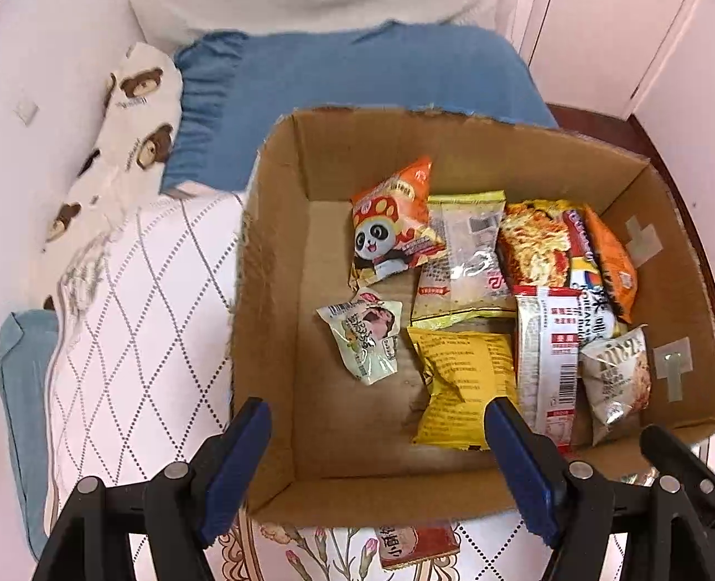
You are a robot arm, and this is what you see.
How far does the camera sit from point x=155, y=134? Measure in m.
The depth of point x=155, y=134 is 0.908 m.

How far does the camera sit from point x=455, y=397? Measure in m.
The depth of point x=455, y=397 is 0.212 m.

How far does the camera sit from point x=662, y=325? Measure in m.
The depth of point x=662, y=325 is 0.213 m.

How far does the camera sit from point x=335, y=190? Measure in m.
The depth of point x=335, y=190 is 0.296 m.

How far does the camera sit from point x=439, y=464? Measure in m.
The depth of point x=439, y=464 is 0.222 m.

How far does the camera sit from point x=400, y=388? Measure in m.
The depth of point x=400, y=388 is 0.243 m.

